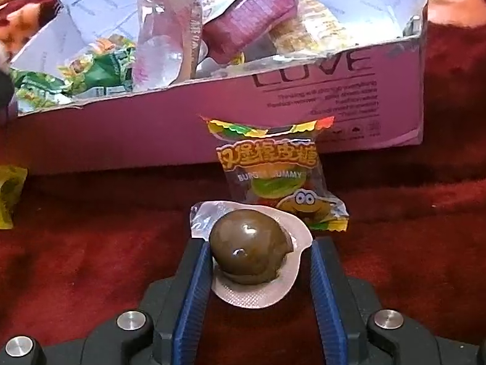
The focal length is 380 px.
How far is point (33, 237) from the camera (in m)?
0.18
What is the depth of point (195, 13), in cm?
15.7
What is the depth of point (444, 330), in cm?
9.5
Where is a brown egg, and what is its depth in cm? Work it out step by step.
Position in the image: (249, 244)
Opposite edges: (212, 227), (281, 265)
Apparent span = sqrt((281 - 212)^2 + (265 - 227)^2) = 79 px
True span ≈ 2.5 cm
Depth = focal length * true span / apparent span = 380 * 2.5 / 79 = 12.0 cm
